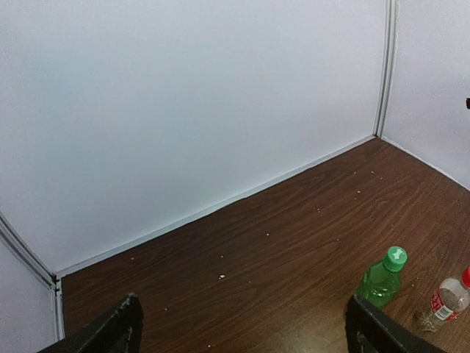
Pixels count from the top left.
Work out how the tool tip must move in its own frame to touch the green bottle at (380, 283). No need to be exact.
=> 19 cm to the right, then 16 cm down, then 15 cm forward
